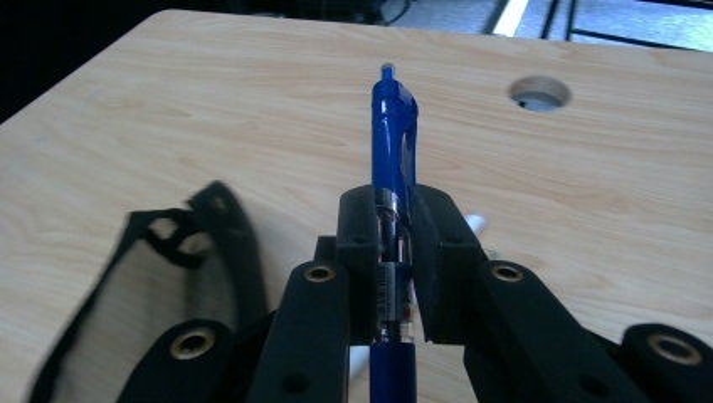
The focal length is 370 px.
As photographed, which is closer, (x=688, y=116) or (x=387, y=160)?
(x=387, y=160)

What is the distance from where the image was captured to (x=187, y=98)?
395mm

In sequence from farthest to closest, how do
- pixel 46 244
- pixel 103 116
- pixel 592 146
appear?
pixel 103 116 → pixel 46 244 → pixel 592 146

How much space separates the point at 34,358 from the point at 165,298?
0.094 meters

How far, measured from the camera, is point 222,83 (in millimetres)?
402

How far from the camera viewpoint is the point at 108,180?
333 millimetres

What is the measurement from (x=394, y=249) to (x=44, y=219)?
356mm

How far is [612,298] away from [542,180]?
0.294 feet

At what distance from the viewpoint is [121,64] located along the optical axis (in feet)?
1.538

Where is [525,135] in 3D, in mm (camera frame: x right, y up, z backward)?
(134, 52, -287)

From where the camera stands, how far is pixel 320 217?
10.64 inches

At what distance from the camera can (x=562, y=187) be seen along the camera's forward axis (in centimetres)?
25.3

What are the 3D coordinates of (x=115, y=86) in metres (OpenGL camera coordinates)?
(-0.290, 0.138, -0.437)

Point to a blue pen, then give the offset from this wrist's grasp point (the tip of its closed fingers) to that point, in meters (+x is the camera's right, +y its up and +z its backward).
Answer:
(390, 126), offset (0.003, 0.031, -0.008)

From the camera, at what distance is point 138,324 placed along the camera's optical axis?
8.63 inches

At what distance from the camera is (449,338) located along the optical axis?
0.080 meters

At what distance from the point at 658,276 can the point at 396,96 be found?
0.640 ft

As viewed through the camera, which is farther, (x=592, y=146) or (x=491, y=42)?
(x=491, y=42)
